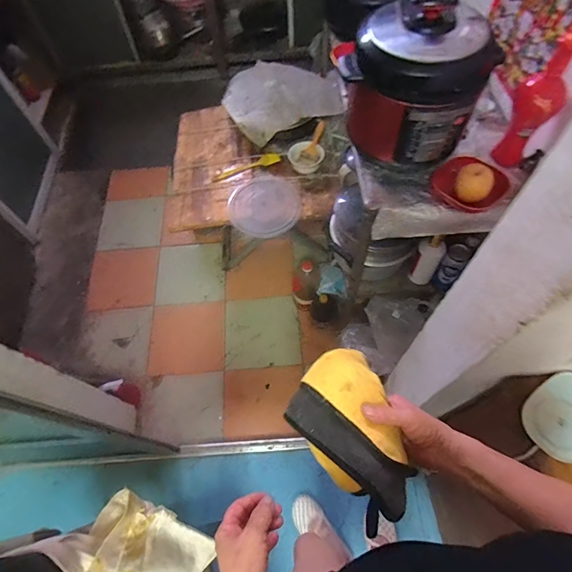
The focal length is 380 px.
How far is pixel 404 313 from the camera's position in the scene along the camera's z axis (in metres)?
1.244

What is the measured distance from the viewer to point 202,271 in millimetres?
1726

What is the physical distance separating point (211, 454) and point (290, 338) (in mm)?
541

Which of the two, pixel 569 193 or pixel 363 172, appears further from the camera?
pixel 363 172

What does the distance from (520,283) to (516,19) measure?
832 millimetres

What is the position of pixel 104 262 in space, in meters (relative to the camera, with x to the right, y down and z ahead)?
(-0.871, -0.112, 1.823)

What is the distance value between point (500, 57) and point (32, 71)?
2.520 metres

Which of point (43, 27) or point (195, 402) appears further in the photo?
point (43, 27)

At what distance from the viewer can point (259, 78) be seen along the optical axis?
1351 millimetres

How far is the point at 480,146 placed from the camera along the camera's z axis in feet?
3.186

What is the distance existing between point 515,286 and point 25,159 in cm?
217.5

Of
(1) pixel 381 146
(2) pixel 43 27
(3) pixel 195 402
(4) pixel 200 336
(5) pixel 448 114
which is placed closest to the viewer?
(5) pixel 448 114

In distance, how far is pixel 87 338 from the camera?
1620 mm

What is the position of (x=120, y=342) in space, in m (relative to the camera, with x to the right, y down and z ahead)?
(-0.681, 0.232, 1.561)

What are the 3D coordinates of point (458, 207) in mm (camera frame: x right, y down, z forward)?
(382, -173, 838)

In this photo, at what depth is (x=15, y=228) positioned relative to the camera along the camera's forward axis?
1723 millimetres

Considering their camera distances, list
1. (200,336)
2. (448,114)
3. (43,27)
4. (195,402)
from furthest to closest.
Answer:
(43,27), (200,336), (195,402), (448,114)

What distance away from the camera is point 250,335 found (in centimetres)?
159.5

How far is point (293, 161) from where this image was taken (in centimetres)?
133.0

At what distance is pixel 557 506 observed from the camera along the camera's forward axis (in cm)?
37.7

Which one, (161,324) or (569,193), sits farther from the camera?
(161,324)

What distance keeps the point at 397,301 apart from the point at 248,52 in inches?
76.08

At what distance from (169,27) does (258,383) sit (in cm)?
213.6
